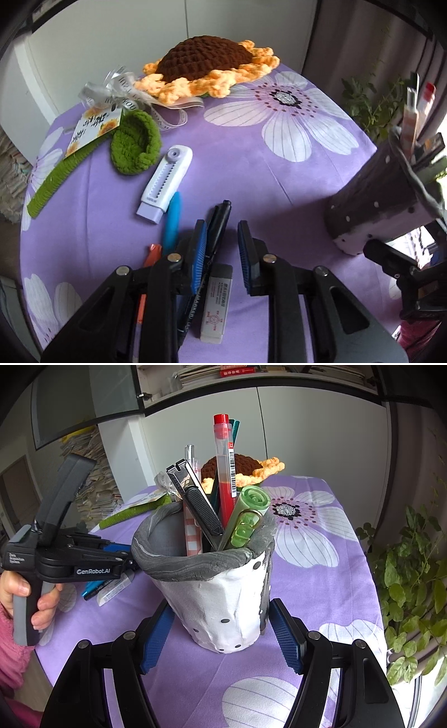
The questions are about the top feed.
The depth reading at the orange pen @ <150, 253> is 11.5 centimeters.
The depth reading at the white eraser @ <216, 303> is 9.6 centimeters.
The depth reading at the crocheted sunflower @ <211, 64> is 16.2 centimeters.
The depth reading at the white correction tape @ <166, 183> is 13.9 centimeters.
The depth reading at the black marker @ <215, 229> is 12.5 centimeters.
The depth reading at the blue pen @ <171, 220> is 12.8 centimeters.
